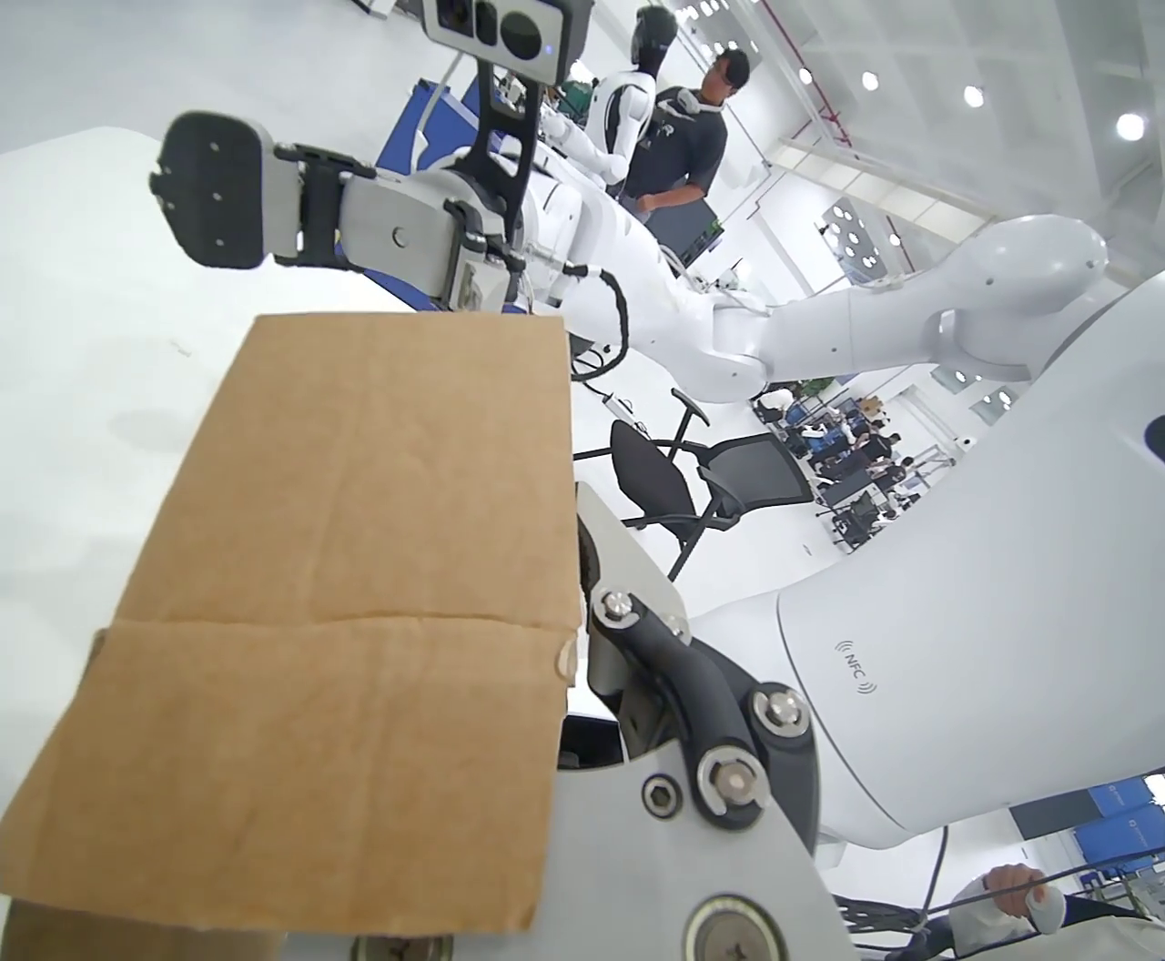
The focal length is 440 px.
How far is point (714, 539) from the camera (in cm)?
284.6
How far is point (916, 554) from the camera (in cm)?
31.8
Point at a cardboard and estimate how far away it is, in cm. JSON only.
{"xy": [313, 719], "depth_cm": 5.3}
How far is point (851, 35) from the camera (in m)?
4.363
